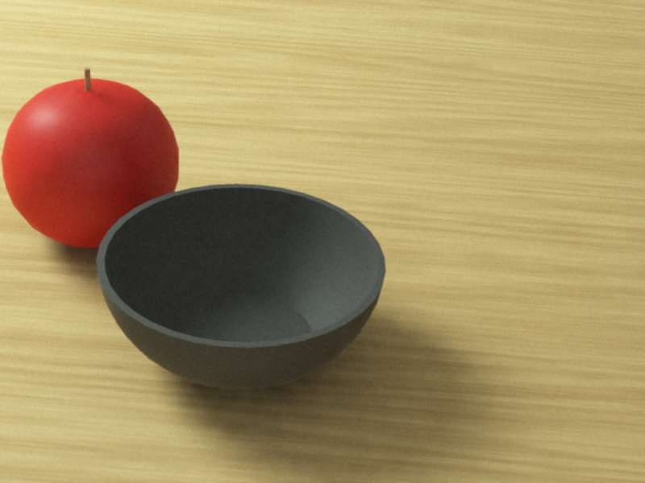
Going by depth from the camera, is the bowl seen at (240, 282) the nearer one relative to the spot at pixel (218, 351)? (Y/N) N.
Would you say the spot at pixel (293, 239) sits under 320 mm away from the camera? (Y/N) N.
Check whether the distance from the camera to the spot at pixel (364, 263) is below 1100 mm. (Y/N) Y.
Which of these two is further from the camera: the spot at pixel (72, 190), the spot at pixel (472, 145)? The more distant is the spot at pixel (472, 145).
depth from camera for the spot at pixel (530, 290)
In mm, please. Looks like 543 mm.
Find the depth of the spot at pixel (181, 245). In mm, please. Estimated at 517 mm.
